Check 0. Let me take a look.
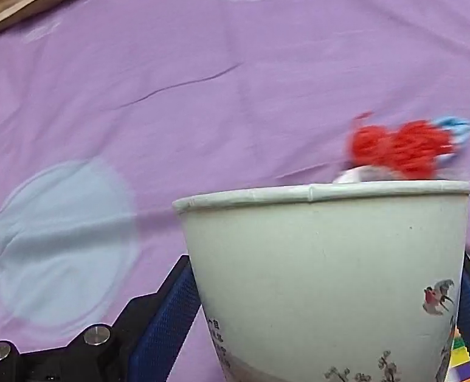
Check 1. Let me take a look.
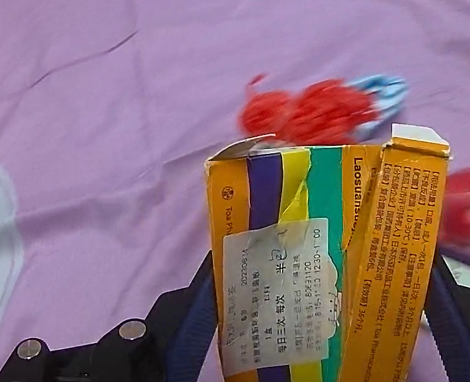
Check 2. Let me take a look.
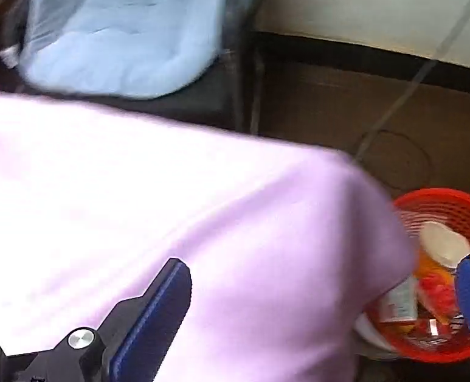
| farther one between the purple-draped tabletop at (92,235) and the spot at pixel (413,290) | spot at pixel (413,290) |
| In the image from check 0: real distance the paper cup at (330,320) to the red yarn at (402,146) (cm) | 18 |
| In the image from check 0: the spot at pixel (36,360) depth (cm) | 8 |
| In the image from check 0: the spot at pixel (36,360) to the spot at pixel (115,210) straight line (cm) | 21 |
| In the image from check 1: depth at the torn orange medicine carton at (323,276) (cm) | 11 |
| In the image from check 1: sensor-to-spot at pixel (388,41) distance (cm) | 27 |
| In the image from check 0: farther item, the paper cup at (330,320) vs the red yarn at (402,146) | red yarn |
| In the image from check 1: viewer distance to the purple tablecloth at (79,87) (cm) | 27 |
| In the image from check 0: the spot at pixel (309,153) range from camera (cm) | 29 |
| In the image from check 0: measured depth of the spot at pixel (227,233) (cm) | 9 |
